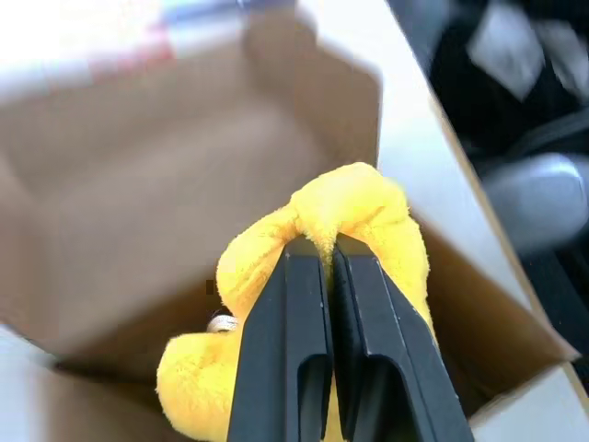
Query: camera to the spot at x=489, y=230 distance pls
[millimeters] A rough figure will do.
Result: 228mm
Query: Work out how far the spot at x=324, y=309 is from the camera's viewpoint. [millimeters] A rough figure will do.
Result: 62mm
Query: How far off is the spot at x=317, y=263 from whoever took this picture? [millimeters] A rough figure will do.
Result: 71mm
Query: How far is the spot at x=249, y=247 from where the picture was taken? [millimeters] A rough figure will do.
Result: 103mm
